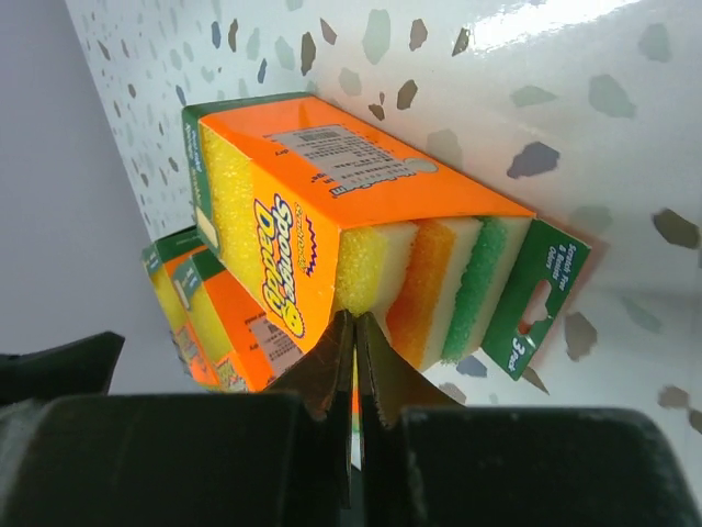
<question>I'd like to know which is nearer the camera: the surface at column 494, row 266 or the surface at column 224, row 34.</question>
<answer>the surface at column 494, row 266</answer>
<question>distance camera the surface at column 486, row 294
[centimetres]</question>
<answer>16.3 centimetres</answer>
<question>What's the front-to-back distance from the surface at column 450, row 350 to the surface at column 247, row 323, relative to the camera in centimetres?</question>
<answer>7.8 centimetres</answer>
<question>please estimate depth for the surface at column 301, row 208
[centimetres]</question>
<answer>13.5 centimetres</answer>
<question>Along the viewing direction, how far away is the surface at column 120, row 29 in centimetres?</question>
<answer>38.8 centimetres</answer>
<question>From the surface at column 450, row 350, how far is the surface at column 486, row 294 in centimetres?</question>
<answer>3.0 centimetres</answer>
